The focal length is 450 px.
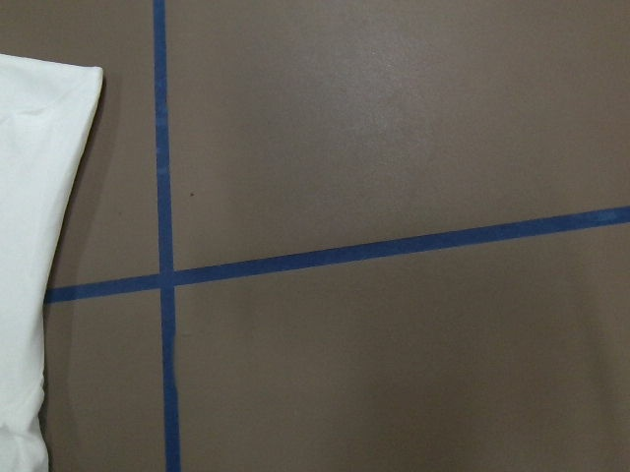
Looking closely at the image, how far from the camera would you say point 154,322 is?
0.994 feet

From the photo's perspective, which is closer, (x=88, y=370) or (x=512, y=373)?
(x=512, y=373)

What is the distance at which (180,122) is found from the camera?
0.331 metres

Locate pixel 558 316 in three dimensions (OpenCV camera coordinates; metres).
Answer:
(0.143, 0.048, 0.269)

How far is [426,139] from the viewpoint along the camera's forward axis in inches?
11.90

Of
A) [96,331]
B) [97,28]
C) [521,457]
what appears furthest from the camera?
[97,28]

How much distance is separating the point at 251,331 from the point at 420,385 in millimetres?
110

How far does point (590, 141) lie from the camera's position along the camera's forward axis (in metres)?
0.287

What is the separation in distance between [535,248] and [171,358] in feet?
0.786

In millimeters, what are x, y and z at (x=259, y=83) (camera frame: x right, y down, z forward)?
(-41, -110, 329)

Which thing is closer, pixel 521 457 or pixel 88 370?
pixel 521 457

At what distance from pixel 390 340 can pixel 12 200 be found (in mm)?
289

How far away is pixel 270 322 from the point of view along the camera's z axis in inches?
11.50

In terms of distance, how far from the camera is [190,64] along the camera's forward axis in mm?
340

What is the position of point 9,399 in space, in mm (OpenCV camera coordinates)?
(-198, 107, 292)

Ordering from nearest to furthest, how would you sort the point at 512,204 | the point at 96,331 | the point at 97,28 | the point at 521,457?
1. the point at 521,457
2. the point at 512,204
3. the point at 96,331
4. the point at 97,28

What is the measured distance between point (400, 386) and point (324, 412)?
48 mm

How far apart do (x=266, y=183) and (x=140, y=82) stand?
0.131 metres

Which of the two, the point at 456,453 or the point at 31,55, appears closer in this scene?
the point at 456,453

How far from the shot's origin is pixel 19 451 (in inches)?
11.07

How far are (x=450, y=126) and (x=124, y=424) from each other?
0.942ft

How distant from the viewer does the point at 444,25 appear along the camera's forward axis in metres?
0.317

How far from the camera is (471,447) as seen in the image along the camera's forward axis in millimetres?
261
